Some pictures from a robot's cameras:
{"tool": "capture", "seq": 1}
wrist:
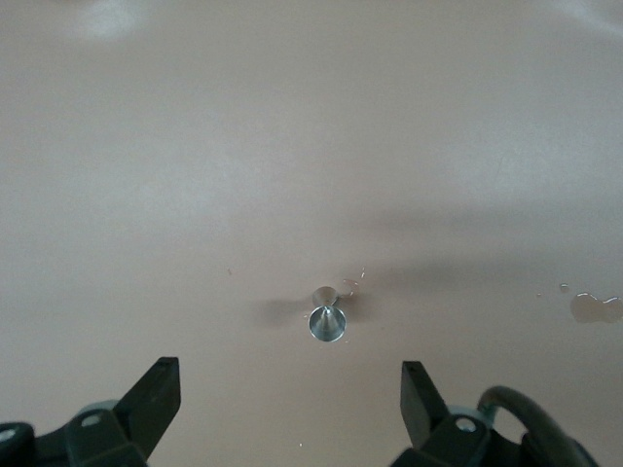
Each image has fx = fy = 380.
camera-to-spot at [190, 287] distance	593 mm
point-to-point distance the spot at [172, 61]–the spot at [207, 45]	58 mm
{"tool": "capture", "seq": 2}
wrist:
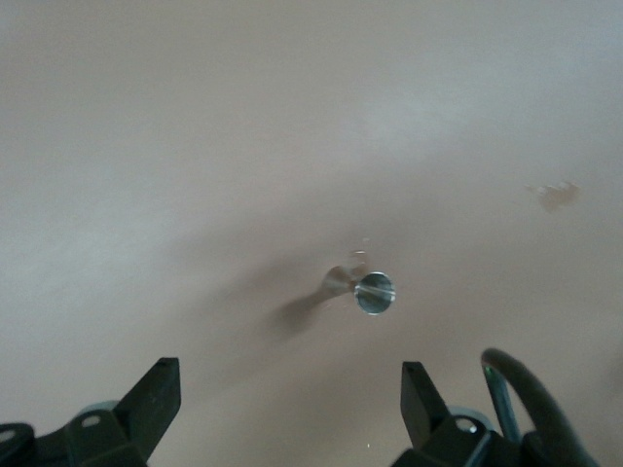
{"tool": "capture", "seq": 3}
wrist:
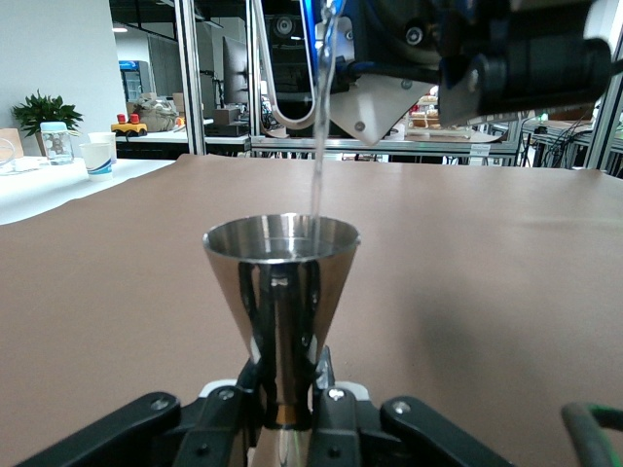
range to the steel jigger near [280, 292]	104 mm
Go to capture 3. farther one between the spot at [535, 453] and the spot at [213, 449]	the spot at [535, 453]
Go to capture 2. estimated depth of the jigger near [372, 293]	445 mm
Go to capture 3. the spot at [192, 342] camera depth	309 mm
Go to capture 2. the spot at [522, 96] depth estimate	631 mm
